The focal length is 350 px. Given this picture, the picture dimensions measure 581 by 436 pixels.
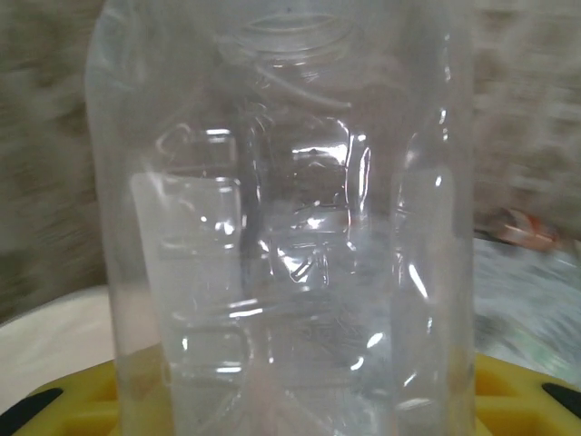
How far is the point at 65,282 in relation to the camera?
348 mm

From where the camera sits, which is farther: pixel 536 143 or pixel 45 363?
pixel 536 143

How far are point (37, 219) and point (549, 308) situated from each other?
2.306 feet

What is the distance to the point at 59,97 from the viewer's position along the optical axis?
11.90 inches

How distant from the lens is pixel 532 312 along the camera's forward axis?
56.0 cm

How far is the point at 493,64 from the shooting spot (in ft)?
1.611

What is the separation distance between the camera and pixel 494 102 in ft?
1.727

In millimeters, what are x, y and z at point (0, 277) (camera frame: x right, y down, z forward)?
(-239, 48, 286)

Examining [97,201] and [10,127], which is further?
[97,201]

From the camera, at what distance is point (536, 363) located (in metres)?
0.449

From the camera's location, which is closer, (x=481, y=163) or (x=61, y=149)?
(x=61, y=149)

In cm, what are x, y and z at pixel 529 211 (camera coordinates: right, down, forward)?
(42.9, -1.3, 63.6)

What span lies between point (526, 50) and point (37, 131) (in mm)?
574

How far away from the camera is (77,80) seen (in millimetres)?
315

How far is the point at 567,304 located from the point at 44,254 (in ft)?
2.377

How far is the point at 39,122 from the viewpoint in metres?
0.290

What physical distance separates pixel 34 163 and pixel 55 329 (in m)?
0.137

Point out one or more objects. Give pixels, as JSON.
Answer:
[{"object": "clear bottle", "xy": [290, 227]}]
